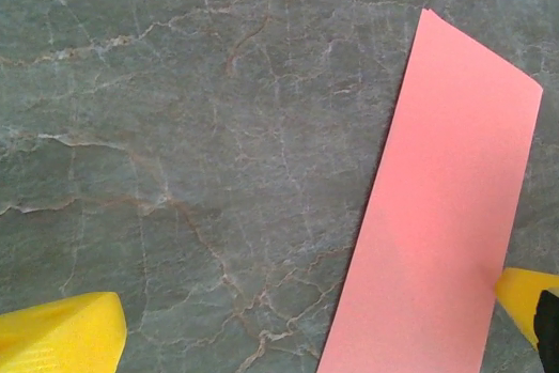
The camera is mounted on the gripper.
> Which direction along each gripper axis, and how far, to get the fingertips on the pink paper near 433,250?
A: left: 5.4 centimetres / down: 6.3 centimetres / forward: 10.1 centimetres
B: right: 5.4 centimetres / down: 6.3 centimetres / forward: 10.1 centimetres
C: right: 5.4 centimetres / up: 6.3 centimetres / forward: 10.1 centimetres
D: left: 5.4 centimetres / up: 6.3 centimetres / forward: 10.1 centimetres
B: right: 5.4 centimetres / down: 6.3 centimetres / forward: 10.1 centimetres
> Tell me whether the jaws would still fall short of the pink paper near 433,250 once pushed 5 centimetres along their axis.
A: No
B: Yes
B: Yes
